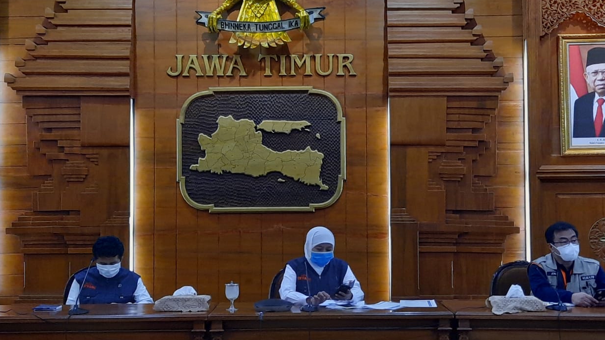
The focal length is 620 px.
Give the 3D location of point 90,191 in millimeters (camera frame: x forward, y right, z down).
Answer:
(5238, -1791, 185)

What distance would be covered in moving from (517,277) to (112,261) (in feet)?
8.64

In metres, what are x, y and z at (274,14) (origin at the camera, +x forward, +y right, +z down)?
(5.31, -0.24, -1.34)

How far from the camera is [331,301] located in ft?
12.0

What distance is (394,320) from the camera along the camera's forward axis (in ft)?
10.8

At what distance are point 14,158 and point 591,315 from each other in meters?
4.66

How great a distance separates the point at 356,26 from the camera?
539cm

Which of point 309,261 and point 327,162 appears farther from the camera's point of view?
point 327,162

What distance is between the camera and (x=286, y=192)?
5306mm

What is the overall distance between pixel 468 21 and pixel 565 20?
83cm

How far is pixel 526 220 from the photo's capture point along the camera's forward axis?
5249 millimetres

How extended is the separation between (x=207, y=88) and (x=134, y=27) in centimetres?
84

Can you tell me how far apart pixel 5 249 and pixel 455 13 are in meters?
4.42

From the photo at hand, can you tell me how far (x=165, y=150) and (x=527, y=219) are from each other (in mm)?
3162

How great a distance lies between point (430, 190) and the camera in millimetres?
5204

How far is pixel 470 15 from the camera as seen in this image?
17.3ft

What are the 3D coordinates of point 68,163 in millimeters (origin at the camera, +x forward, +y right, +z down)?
(5267, -1993, -52)

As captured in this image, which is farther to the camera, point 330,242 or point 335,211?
point 335,211

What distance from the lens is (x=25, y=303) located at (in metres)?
5.25

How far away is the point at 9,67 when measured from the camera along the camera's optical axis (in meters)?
5.46

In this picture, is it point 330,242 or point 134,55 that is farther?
point 134,55
